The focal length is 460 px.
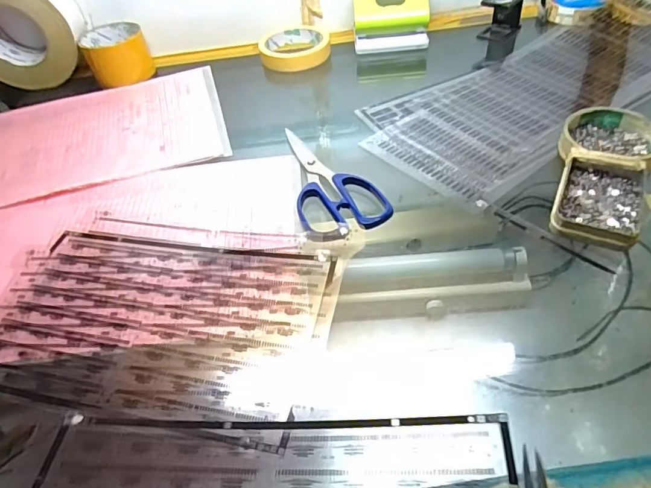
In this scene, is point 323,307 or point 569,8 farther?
point 569,8

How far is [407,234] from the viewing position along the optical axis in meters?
0.588

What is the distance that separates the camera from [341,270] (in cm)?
35.2

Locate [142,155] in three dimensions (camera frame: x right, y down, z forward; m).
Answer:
(-0.200, -0.096, 0.503)

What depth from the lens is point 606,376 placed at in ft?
1.509

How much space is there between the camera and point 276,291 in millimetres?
352

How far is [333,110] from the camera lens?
779mm

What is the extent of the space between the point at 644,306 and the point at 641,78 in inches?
10.15

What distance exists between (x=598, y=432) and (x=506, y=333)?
0.125 metres

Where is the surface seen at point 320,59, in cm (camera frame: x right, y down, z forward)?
(-0.7, -25.5, 63.9)

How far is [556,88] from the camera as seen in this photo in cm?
52.5

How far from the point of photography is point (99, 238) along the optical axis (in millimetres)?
418

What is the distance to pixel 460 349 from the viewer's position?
19.64 inches

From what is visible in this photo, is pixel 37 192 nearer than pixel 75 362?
No

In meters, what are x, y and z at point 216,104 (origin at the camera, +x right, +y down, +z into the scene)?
(-0.134, -0.171, 0.568)

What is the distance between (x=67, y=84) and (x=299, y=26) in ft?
1.111

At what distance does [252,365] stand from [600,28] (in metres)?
0.617

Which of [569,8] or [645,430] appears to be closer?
[645,430]

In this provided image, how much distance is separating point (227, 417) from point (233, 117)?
0.561 metres

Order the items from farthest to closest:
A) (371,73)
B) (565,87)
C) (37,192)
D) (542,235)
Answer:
1. (371,73)
2. (565,87)
3. (37,192)
4. (542,235)

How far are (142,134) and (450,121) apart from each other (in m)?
0.351

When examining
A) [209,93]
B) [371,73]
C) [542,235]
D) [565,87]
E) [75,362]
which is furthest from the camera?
[371,73]

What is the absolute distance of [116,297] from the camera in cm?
36.6
